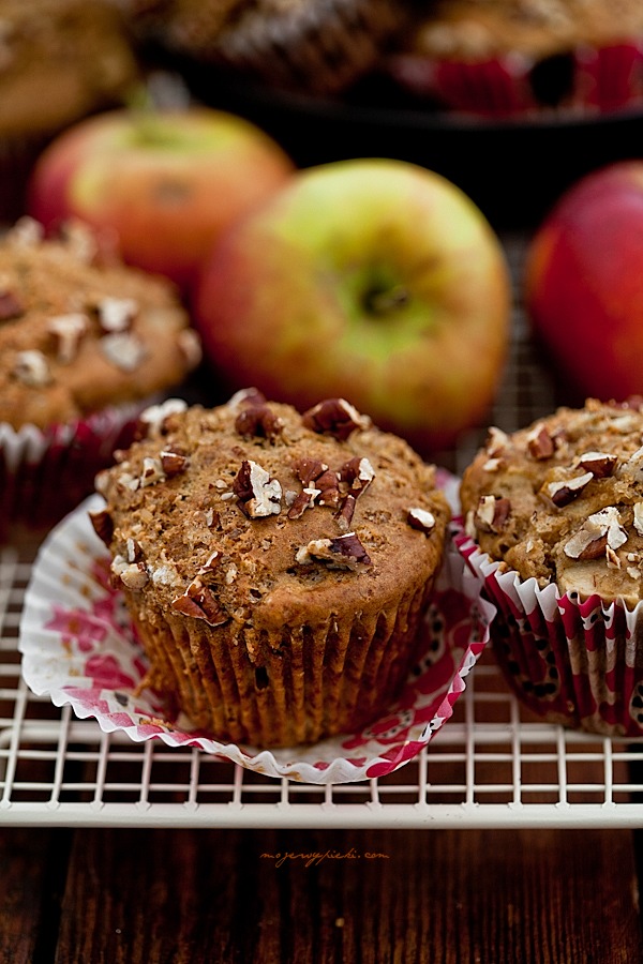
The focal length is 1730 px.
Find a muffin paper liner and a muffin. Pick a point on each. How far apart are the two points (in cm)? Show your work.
Muffin paper liner: pixel (116, 663), depth ~ 39.2 cm
Muffin: pixel (274, 563), depth ~ 35.3 cm
Offset across the image ~ 4.4 cm
Depth offset = 39.2 - 35.3 = 3.9 cm
Distance = sqrt(offset across the image**2 + depth offset**2) = sqrt(4.4**2 + 3.9**2) = 5.9 cm
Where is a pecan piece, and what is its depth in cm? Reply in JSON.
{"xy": [334, 553], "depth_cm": 35.0}
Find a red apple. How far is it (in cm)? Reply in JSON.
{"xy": [362, 298], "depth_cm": 44.1}
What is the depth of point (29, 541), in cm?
45.0
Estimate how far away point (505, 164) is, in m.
0.526
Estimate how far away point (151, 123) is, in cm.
52.0
